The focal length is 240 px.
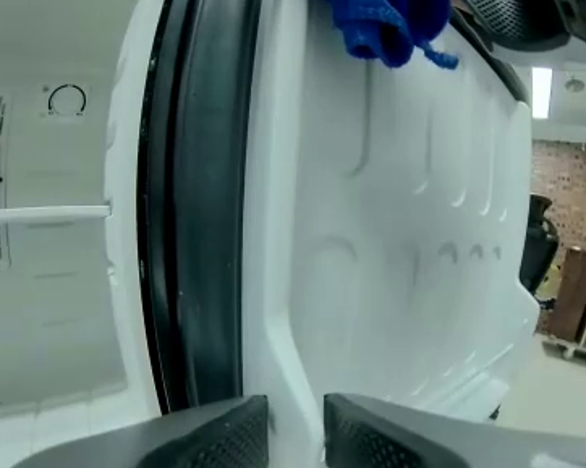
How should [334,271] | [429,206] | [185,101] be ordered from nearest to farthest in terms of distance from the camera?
[185,101]
[334,271]
[429,206]

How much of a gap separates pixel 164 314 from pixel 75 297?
266 mm

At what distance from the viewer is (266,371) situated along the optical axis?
3.52 inches

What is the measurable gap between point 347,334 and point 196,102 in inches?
5.62

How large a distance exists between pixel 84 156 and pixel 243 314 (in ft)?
0.91

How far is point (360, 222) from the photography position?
13.6 cm

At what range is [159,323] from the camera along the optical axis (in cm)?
9.1

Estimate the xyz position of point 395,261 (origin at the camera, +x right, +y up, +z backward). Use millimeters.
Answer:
(68, -17, -153)

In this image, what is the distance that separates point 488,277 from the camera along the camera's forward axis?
0.766 ft

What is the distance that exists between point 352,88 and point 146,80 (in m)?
0.11

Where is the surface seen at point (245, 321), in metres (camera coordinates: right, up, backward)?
(-0.021, -0.039, -0.102)

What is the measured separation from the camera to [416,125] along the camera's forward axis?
0.501ft

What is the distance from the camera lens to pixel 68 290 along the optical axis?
9.16 inches

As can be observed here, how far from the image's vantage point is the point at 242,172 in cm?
9.4

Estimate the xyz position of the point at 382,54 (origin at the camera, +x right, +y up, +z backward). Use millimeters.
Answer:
(39, 81, -95)

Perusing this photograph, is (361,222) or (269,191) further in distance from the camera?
(361,222)

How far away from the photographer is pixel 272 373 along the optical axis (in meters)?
0.09

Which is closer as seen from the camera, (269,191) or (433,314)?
(269,191)

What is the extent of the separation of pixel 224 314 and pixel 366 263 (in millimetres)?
88

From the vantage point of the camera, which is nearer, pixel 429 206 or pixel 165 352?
pixel 165 352

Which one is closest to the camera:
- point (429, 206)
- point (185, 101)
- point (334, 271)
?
point (185, 101)

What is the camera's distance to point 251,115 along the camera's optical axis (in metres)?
0.09

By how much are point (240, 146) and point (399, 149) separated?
0.340 ft
